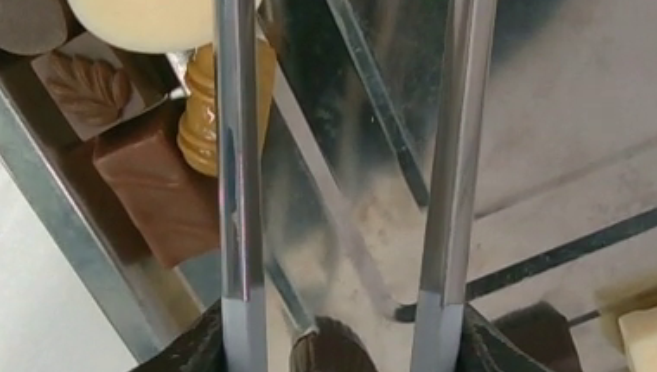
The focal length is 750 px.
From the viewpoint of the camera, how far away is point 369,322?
21.0 cm

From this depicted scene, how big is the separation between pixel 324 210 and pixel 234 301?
8.5 centimetres

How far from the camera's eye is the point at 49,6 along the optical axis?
0.157 m

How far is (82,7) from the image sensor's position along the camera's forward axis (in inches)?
6.14

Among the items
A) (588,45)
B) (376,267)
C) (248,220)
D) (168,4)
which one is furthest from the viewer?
(376,267)

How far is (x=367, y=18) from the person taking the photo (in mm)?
177

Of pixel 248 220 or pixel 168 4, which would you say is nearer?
pixel 248 220

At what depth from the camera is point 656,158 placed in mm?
194

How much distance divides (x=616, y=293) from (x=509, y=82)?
0.236 feet

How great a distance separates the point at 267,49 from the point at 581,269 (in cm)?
10.6

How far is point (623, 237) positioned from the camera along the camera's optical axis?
0.203m

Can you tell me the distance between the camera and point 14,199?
19.3 cm

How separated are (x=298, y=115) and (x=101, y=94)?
4.7 cm

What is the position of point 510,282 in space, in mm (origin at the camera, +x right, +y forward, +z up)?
(51, 207, -27)

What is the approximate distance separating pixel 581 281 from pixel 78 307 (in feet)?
0.460

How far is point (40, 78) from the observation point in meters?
0.166

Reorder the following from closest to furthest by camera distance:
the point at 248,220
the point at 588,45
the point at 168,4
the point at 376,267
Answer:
1. the point at 248,220
2. the point at 168,4
3. the point at 588,45
4. the point at 376,267

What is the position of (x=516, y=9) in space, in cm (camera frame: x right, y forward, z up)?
(4.5, 17.8, 4.2)

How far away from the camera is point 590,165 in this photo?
0.636ft

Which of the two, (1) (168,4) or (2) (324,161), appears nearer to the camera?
(1) (168,4)

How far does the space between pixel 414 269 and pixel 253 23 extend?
0.350ft

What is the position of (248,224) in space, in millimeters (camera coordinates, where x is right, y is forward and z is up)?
(-12, 114, -6)
